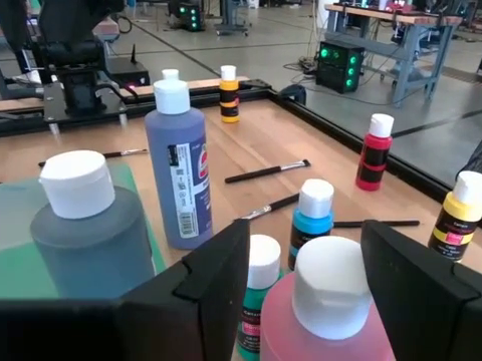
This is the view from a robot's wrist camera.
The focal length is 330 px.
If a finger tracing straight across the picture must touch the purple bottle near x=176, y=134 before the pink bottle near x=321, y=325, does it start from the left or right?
left
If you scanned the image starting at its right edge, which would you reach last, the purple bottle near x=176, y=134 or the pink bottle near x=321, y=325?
the purple bottle
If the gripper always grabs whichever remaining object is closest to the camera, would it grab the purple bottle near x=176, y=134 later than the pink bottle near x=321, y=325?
yes
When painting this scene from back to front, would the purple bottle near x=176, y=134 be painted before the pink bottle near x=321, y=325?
yes
